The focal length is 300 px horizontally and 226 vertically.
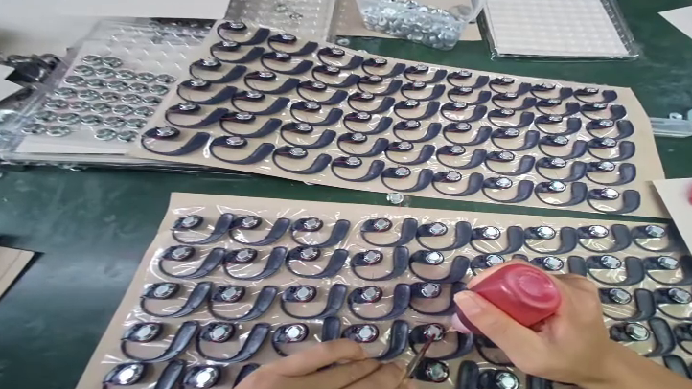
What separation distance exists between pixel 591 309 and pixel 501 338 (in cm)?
5.5

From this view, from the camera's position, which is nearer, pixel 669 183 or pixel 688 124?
pixel 669 183

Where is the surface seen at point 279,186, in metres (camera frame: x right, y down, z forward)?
(-0.065, -0.011, 0.329)

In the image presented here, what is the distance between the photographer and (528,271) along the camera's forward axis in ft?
0.51

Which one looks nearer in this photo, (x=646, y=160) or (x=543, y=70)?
(x=646, y=160)

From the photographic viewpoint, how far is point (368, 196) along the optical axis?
30.8cm

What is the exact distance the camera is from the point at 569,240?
0.26 meters

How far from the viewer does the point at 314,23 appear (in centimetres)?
40.5

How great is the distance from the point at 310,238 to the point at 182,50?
12.78 inches

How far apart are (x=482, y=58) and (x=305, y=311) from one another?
46.2cm

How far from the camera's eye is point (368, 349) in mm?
245

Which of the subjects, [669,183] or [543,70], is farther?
[543,70]

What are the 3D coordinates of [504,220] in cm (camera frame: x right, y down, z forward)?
(16.1, 3.5, 27.9)

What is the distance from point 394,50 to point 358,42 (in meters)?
0.05

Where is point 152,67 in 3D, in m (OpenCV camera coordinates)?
(-0.204, -0.184, 0.373)

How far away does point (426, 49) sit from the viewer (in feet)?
1.33

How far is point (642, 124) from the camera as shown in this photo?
29.5 cm

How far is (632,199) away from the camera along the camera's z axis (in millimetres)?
261

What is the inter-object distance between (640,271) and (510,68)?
0.36 m

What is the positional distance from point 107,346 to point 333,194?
0.779 ft

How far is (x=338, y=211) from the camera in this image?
11.96 inches
